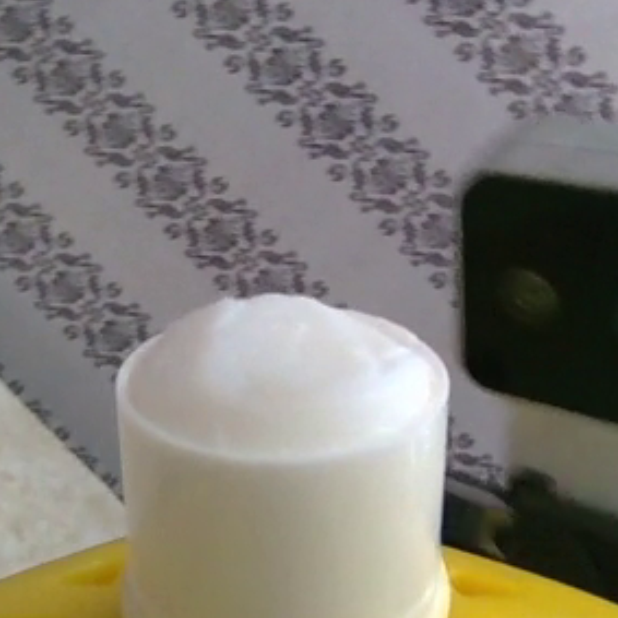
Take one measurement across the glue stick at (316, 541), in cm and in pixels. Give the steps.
Real size ≈ 2.2 cm
Opposite edges: (129, 543), (437, 540)
Apparent size = √((437 − 129)² + (543 − 540)²) = 308 px
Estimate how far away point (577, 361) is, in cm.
13.3
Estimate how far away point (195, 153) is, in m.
0.705
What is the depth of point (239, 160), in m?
0.701
